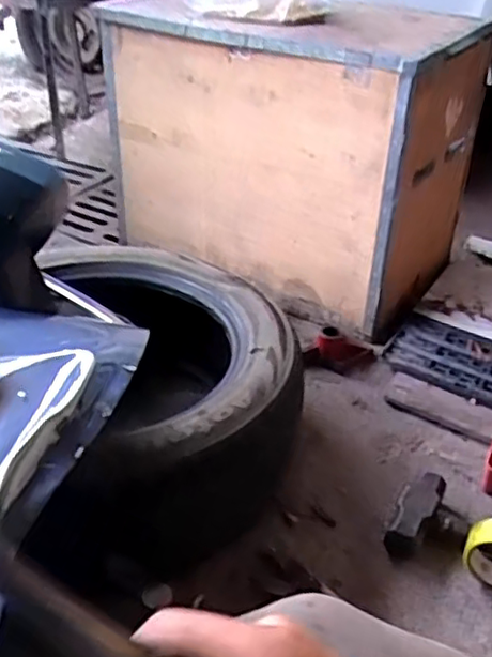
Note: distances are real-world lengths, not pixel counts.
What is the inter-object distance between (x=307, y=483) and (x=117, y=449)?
39.4 centimetres

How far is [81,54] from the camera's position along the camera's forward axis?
241.3 centimetres

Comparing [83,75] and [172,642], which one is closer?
[172,642]

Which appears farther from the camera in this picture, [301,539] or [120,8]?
[120,8]

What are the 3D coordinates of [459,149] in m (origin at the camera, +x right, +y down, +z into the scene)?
(0.414, -0.347, 1.339)

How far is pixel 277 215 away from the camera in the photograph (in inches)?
52.78

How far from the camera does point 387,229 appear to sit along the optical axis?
1220 mm

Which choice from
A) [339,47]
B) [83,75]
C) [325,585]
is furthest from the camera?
[83,75]

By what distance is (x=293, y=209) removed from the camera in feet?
4.305

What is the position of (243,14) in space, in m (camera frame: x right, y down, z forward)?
(-0.004, -0.563, 1.268)

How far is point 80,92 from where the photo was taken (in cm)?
245.7

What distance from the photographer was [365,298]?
1323mm

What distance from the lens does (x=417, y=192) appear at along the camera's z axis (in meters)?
1.294

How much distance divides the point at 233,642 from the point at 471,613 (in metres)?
0.735

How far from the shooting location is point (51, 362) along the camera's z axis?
58.5cm

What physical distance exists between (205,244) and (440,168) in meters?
0.503

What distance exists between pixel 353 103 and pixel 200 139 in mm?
351

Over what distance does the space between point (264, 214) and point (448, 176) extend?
364 millimetres

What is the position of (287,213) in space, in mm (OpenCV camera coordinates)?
(79, -219, 1326)

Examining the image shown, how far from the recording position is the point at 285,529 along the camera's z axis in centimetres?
95.8

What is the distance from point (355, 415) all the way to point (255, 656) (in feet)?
3.186

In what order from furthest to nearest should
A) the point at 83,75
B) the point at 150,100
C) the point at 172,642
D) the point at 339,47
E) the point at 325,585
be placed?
the point at 83,75 > the point at 150,100 > the point at 339,47 > the point at 325,585 > the point at 172,642

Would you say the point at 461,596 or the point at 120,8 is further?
the point at 120,8
